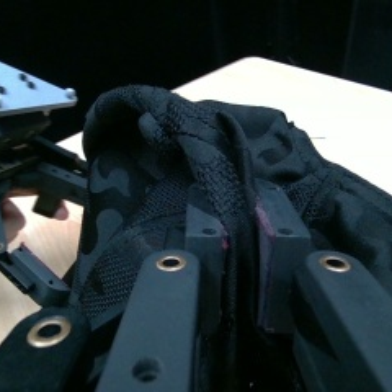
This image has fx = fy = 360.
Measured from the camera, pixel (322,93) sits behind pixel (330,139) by four inches.
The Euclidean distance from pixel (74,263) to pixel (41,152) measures five inches.
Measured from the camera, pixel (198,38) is forty-nine inches away.
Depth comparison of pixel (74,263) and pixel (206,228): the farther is pixel (74,263).
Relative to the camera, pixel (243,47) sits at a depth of fifty-four inches.
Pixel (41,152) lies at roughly ten inches from the camera.
